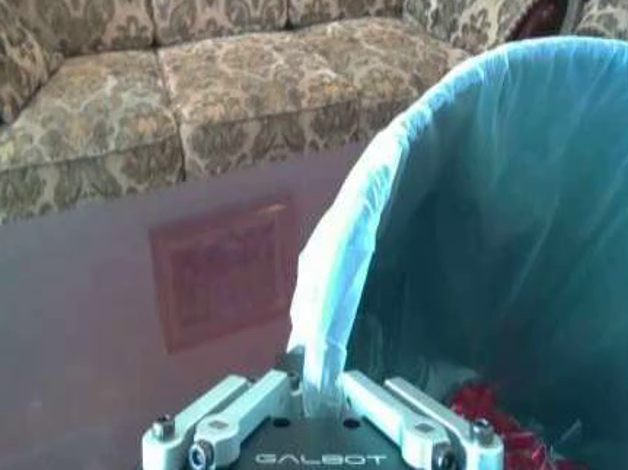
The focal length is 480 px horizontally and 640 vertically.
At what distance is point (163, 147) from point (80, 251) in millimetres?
512

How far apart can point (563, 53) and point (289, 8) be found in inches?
67.13

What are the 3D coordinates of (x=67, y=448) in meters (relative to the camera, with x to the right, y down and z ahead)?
(-0.283, 0.184, 0.532)

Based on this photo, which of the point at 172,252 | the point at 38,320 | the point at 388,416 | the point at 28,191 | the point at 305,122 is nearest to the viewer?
the point at 388,416

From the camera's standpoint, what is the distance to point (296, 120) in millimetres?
1377

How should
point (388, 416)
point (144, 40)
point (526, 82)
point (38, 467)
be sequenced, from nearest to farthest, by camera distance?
1. point (388, 416)
2. point (526, 82)
3. point (38, 467)
4. point (144, 40)

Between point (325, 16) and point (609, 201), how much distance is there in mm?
1727

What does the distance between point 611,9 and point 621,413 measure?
1547mm

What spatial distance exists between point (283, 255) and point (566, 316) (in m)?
0.526

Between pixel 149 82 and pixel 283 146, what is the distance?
454mm

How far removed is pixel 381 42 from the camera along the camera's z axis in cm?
171.3

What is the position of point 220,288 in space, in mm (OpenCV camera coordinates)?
(-148, 63, 740)

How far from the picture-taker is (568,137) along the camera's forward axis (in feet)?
0.913

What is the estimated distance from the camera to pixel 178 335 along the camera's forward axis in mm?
665

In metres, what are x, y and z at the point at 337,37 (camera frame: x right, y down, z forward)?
(0.083, -0.556, 1.758)

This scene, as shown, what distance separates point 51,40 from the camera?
1524 mm

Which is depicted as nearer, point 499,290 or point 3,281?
point 499,290

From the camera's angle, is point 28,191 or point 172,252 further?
point 28,191

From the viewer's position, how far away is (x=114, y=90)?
135.4 centimetres

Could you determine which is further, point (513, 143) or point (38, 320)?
point (38, 320)

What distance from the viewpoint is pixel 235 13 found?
1.751 metres

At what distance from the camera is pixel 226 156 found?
4.354 ft

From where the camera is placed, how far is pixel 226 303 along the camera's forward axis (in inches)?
28.27
